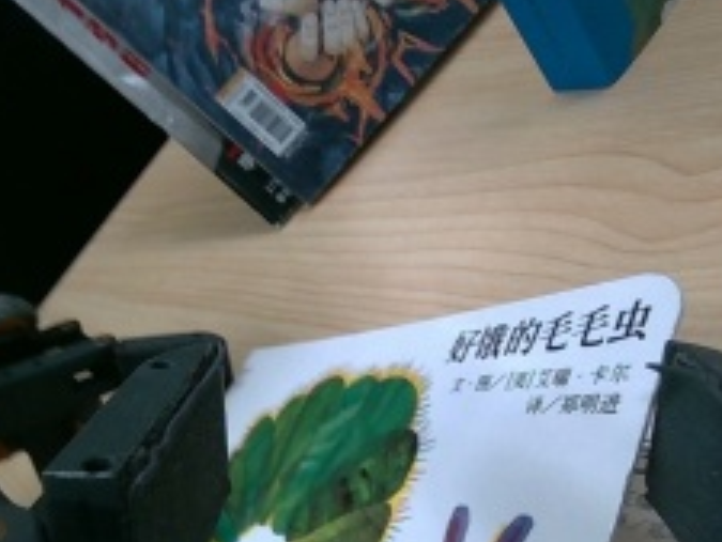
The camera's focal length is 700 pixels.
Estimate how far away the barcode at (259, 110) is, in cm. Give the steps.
Actual size ≈ 3.9 cm
Edges: (231, 82), (293, 143)
Size in the image = sqrt((293 - 231)^2 + (143 - 82)^2) = 87 px
Distance from the camera = focal length * actual size / size in the image = 700 * 3.9 / 87 = 31.4 cm
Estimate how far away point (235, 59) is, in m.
0.321
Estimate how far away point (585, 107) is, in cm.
24.8
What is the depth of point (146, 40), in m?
0.317
